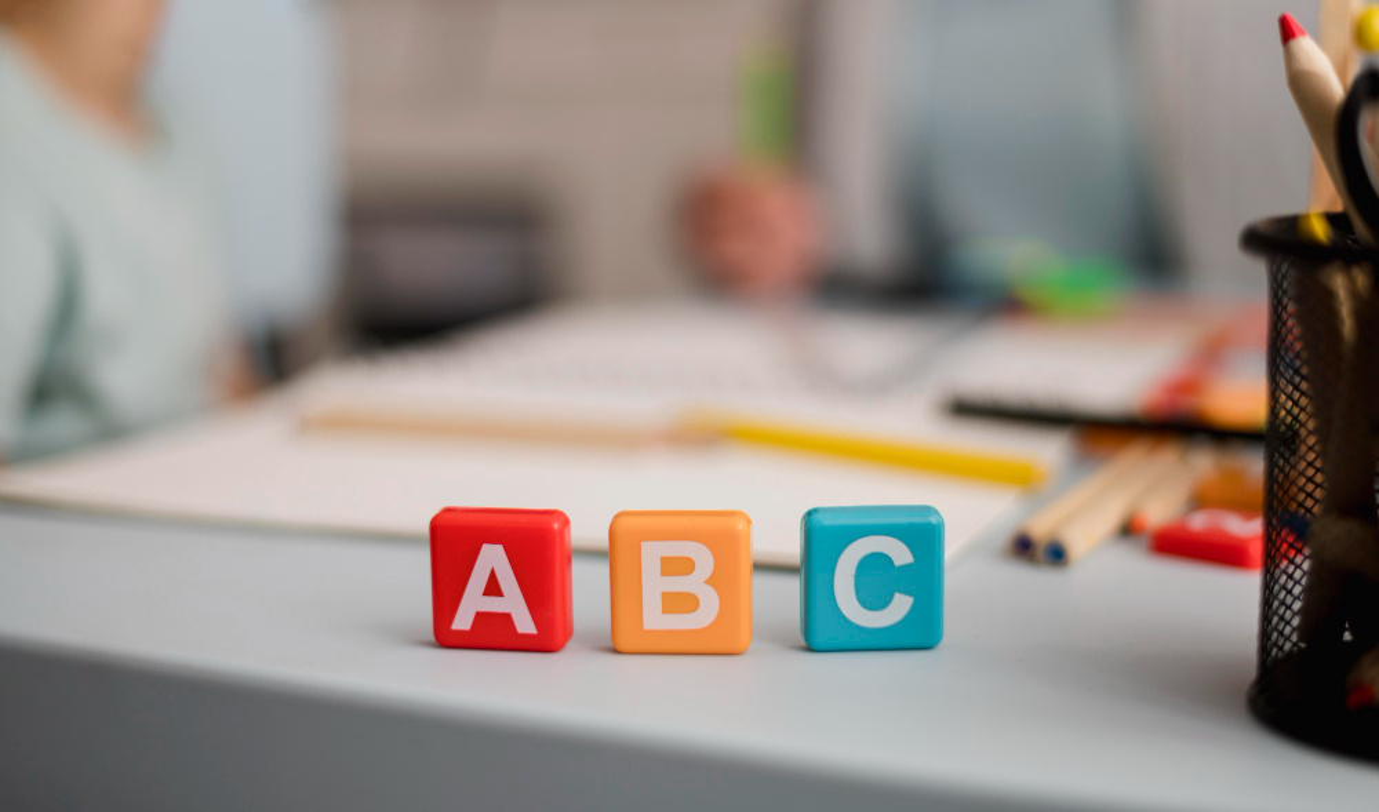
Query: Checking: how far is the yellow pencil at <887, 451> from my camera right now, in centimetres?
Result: Depth: 43.5 cm.
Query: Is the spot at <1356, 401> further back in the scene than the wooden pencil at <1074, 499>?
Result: no
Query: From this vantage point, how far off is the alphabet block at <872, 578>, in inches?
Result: I'd estimate 12.1 in.
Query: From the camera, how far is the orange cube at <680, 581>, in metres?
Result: About 0.304 m.
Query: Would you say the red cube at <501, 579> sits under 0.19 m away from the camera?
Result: no
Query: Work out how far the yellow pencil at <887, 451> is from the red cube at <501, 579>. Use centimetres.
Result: Around 16.0 cm, point to point.
